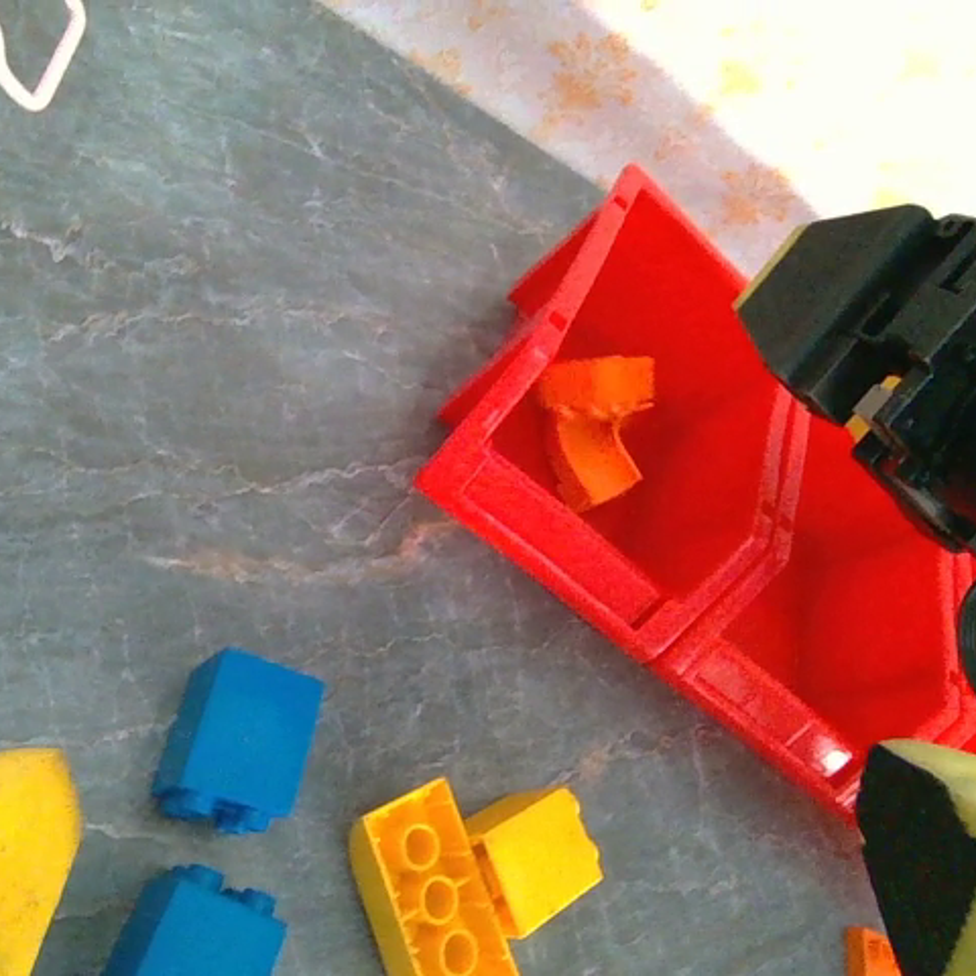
[request] If the image were rotated 180 degrees in its own plane, which side of the small yellow block at (539,863) would the blue brick at (238,747) be on, left or right?
(A) right (B) left
[reply] A
[request] If the photo were cut along a vertical line running between the blue brick at (238,747) and the small yellow block at (539,863), which piece would hold the small yellow block at (539,863), the left or right one?
(A) left (B) right
[reply] B
